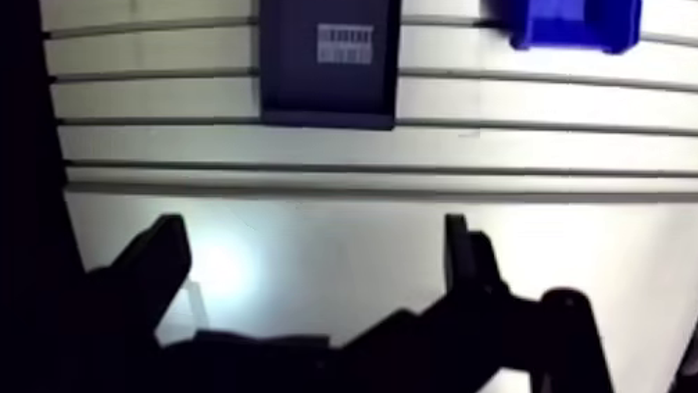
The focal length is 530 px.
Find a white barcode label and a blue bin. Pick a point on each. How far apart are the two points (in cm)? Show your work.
White barcode label: pixel (343, 39), depth ≈ 47.6 cm
Blue bin: pixel (573, 10), depth ≈ 46.8 cm
Gap across the image ≈ 21.7 cm
Depth gap = 47.6 - 46.8 = 0.8 cm
Distance = √(gap across the image² + depth gap²) = √(21.7² + 0.8²) = 21.7 cm
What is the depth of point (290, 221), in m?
0.543
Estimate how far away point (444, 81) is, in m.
0.498
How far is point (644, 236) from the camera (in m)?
0.559
